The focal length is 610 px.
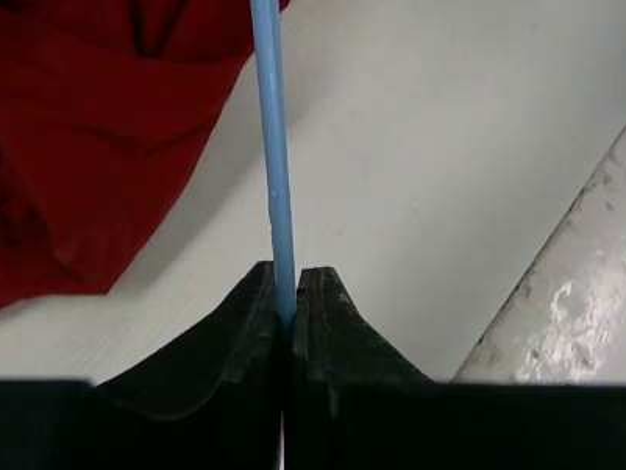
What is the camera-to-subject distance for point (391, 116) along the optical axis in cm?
36.0

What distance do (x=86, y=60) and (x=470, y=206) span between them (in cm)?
23.1

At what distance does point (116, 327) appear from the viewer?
31.1 centimetres

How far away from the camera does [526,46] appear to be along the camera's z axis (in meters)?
0.39

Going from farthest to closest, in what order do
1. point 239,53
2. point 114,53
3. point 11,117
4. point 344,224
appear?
point 344,224 > point 239,53 > point 114,53 > point 11,117

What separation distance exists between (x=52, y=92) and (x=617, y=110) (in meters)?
0.35

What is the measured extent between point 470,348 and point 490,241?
0.07m

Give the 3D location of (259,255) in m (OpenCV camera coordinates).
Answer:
(-0.029, 0.011, 0.334)

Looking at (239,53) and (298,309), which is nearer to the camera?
(298,309)

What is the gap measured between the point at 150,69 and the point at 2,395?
0.25 metres

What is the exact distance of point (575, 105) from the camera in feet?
1.30

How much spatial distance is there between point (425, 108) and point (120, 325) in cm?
21.3

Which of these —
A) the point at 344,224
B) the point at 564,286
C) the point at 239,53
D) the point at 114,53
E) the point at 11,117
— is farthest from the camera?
the point at 564,286

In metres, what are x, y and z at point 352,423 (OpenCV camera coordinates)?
(0.003, 0.012, 0.040)

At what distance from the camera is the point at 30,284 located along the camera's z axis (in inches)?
10.36

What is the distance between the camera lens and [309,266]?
0.34 m

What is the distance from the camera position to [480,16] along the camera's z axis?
382 mm

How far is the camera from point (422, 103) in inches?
14.42

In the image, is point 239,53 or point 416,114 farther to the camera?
point 416,114

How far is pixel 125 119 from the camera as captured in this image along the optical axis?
256mm

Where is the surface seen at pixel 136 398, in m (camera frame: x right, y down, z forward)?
(-0.020, 0.019, 0.070)

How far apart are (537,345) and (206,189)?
22.0cm
